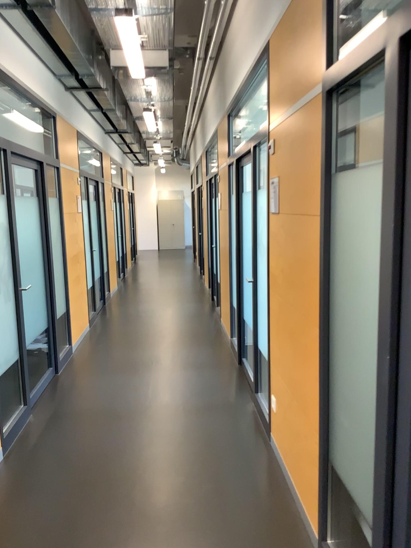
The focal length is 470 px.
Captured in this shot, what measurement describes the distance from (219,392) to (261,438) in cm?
90

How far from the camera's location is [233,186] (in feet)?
15.2

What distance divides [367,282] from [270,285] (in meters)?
1.42

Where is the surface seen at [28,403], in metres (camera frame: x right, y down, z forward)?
(-1.40, 1.02, 3.69)

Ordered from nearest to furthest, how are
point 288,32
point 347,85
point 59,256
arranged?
point 347,85 → point 288,32 → point 59,256

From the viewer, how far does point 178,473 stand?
2.86 meters

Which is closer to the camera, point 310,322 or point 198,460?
point 310,322

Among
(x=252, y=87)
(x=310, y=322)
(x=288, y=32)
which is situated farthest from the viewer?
(x=252, y=87)

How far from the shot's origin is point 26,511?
2526 millimetres

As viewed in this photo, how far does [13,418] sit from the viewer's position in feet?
10.5

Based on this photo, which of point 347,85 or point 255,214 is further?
point 255,214

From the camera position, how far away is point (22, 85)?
3.74 m

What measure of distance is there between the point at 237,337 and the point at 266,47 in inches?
111

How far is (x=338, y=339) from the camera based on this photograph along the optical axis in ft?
6.16

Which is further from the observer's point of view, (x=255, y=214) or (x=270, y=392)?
(x=255, y=214)

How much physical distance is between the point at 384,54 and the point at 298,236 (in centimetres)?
113

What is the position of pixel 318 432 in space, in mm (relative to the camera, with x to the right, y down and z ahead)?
(514, 717, 2125)

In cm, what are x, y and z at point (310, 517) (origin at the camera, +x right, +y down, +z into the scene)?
(51, 119, 229)

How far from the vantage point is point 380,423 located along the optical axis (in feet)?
4.66

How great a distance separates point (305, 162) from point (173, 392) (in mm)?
2590

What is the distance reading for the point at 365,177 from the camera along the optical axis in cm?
155

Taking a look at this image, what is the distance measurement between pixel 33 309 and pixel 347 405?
10.1 feet

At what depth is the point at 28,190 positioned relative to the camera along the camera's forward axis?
3.90 m
